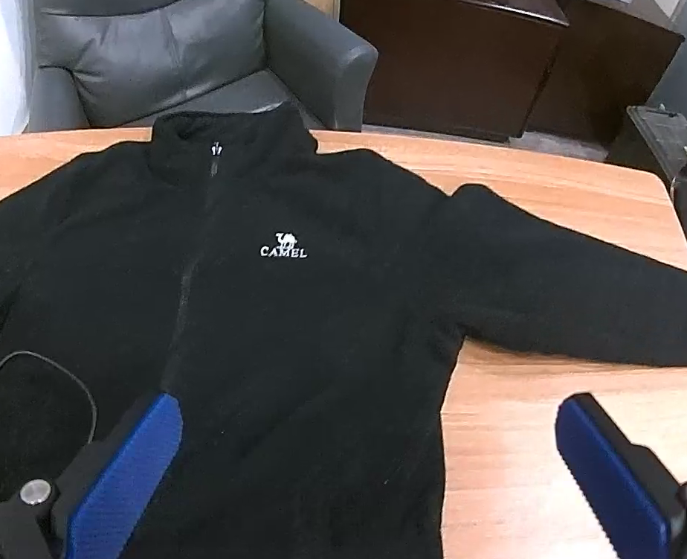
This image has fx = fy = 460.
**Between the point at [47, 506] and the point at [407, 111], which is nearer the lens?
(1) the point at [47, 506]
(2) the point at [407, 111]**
(1) the point at [47, 506]

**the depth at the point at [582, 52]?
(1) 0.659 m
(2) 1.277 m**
(2) 1.277 m

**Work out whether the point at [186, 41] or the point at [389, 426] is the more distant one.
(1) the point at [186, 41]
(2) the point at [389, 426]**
(1) the point at [186, 41]

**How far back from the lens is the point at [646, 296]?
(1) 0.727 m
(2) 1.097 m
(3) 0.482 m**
(3) 0.482 m

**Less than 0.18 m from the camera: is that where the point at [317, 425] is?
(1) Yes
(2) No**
(2) No

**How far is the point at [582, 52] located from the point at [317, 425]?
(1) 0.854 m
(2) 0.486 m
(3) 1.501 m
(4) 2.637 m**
(3) 1.501 m

